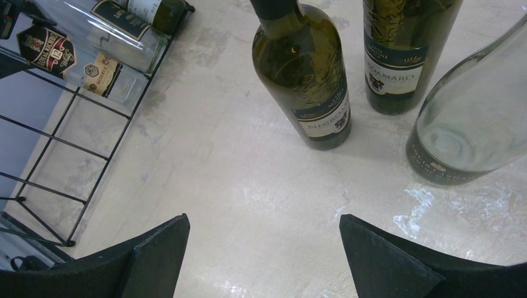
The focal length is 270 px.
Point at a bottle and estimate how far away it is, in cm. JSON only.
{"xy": [297, 46], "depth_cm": 19.1}
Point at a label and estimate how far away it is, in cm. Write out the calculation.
Pixel: (103, 71)
Endpoints: (91, 91), (108, 57)
Span in the image = sqrt((108 - 91)^2 + (91 - 57)^2) = 38 px
Physical span: about 6.6 cm
Depth = focal length * physical span / span in the image = 270 * 6.6 / 38 = 46.9 cm
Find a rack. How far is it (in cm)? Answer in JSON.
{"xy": [63, 242], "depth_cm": 49.3}
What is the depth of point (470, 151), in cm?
20.5
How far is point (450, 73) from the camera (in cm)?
19.6
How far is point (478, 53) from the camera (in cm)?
16.8
